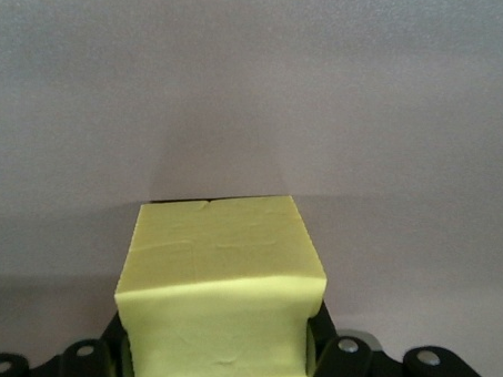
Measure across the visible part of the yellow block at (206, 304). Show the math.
Real size: about 5.9 cm
Endpoints: (118, 304), (319, 304)
Apparent size = 319 - 118 = 201 px
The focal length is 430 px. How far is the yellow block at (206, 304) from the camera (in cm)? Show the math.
Depth = focal length * real size / apparent size = 430 * 5.9 / 201 = 12.6 cm
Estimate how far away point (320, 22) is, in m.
0.159
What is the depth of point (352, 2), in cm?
15.7
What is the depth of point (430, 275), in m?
0.199
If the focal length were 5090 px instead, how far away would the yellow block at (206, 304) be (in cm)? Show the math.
Depth = focal length * real size / apparent size = 5090 * 5.9 / 201 = 149.4 cm
